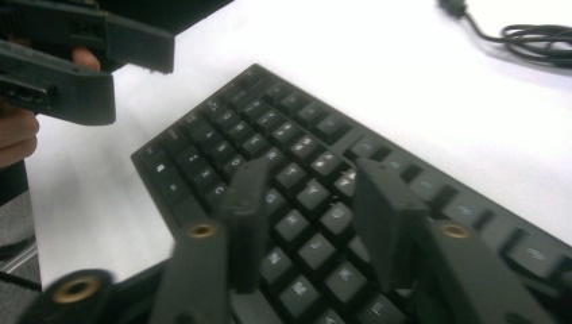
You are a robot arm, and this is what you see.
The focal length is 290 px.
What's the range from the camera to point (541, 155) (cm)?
15.9
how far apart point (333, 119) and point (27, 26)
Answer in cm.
17.9
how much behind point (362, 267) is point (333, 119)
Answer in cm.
5.2
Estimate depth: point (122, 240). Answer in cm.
19.6
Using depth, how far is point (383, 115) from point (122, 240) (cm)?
19.8
